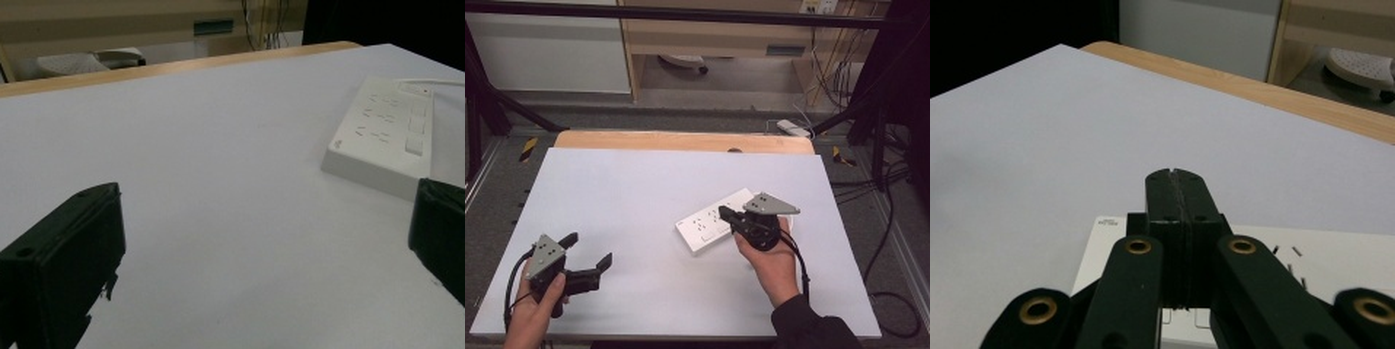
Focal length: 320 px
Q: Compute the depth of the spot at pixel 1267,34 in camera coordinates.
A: 134.8 cm
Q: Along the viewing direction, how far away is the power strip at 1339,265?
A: 20.5 cm
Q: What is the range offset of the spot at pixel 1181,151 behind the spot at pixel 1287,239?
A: 11.5 cm
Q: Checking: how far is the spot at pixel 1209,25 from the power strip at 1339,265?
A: 145.6 cm
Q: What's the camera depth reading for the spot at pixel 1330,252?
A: 21.2 cm
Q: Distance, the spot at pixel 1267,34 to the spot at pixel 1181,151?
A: 123.4 cm
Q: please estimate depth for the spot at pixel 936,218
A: 27.3 cm
